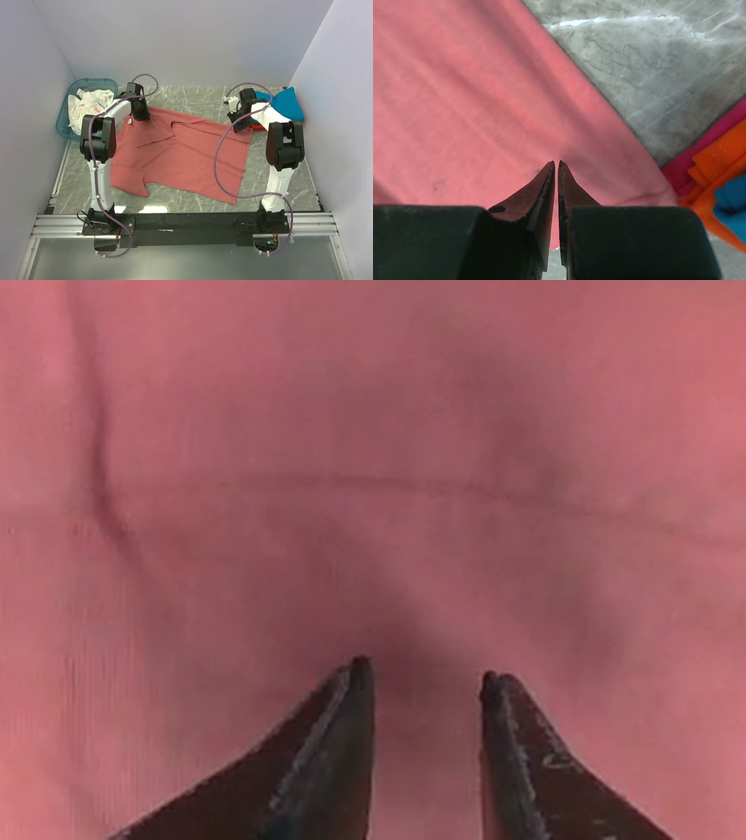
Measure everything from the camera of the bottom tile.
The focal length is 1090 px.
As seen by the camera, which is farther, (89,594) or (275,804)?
(89,594)

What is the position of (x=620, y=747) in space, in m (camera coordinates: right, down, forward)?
(0.040, 0.030, 0.172)

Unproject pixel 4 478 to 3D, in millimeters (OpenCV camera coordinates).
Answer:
(-46, -10, 141)

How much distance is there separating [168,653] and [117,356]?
0.134 feet

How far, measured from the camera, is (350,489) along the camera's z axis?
0.15 meters

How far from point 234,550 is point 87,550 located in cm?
1.9

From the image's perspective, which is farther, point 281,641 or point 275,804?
point 281,641

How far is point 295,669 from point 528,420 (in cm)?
4.9

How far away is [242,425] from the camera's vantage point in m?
0.14

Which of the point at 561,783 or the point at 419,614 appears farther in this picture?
the point at 419,614

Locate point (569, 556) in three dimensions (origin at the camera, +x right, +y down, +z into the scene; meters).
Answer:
(0.029, -0.001, 0.160)

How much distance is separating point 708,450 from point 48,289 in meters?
0.09

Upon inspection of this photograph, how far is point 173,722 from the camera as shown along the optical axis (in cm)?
15.6

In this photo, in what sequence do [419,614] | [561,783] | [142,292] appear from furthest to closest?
[419,614] > [142,292] > [561,783]

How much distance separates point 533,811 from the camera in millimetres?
102

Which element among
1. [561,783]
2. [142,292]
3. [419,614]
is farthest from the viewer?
[419,614]

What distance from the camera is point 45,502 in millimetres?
143

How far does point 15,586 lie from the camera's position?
0.477ft

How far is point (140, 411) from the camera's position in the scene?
14.2 cm

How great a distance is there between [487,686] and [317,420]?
0.04 meters

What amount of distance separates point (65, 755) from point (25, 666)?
0.047 ft

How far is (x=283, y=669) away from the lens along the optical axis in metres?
0.16

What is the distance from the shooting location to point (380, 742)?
0.537 feet
